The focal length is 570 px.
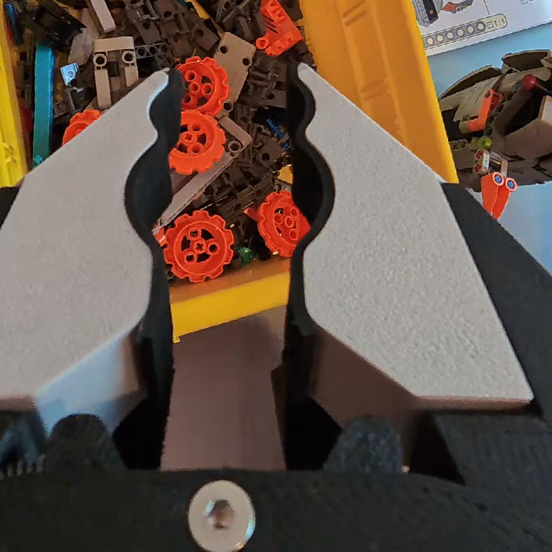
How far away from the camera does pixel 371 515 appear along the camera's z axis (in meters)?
0.058

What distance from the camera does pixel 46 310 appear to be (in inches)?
2.98

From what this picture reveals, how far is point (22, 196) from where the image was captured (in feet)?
0.294

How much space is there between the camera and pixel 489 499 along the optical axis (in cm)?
6.4

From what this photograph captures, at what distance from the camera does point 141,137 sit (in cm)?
10.1

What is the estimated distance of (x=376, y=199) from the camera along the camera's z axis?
0.092 m

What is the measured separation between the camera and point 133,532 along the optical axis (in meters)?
0.056

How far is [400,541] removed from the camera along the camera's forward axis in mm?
57
